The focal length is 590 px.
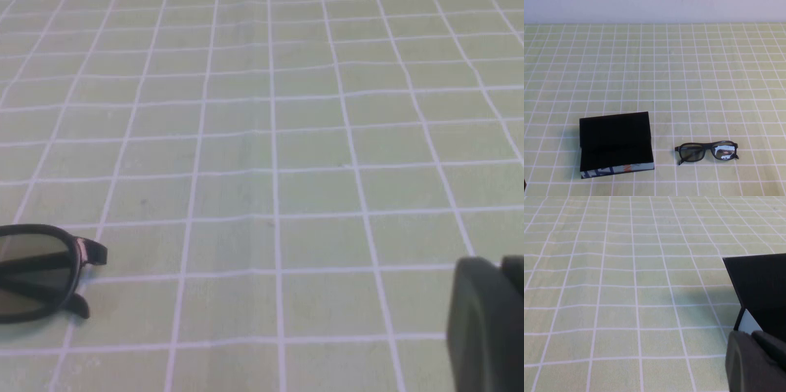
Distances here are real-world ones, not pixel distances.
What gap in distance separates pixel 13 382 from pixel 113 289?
0.204 ft

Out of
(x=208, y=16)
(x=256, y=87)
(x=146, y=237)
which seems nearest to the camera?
(x=146, y=237)

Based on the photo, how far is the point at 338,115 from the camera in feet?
1.342

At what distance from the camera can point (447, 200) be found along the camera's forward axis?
336 mm

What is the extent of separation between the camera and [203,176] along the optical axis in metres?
0.367

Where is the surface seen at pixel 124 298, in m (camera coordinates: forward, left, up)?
(0.297, 0.068, -0.051)

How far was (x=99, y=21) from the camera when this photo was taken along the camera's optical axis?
0.551 m

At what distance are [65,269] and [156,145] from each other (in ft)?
0.381

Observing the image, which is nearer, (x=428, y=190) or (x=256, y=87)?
(x=428, y=190)

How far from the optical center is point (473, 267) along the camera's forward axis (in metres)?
0.106

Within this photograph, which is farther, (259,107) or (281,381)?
(259,107)

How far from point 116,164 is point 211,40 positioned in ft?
0.575

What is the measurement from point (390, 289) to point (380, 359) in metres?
0.041

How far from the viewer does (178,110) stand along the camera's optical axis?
42.7 cm

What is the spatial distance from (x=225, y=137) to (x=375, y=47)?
164 mm

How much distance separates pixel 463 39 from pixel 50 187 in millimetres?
338

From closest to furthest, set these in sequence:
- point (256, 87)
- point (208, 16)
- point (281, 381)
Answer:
point (281, 381) < point (256, 87) < point (208, 16)

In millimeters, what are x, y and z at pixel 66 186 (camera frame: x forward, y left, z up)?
(369, 120, 6)

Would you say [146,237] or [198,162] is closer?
[146,237]

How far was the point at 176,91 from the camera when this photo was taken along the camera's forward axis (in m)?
0.447

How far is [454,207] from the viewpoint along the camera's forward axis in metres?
0.331

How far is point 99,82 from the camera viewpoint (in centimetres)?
46.6

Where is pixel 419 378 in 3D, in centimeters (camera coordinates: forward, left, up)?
(25.2, -6.7, -7.8)
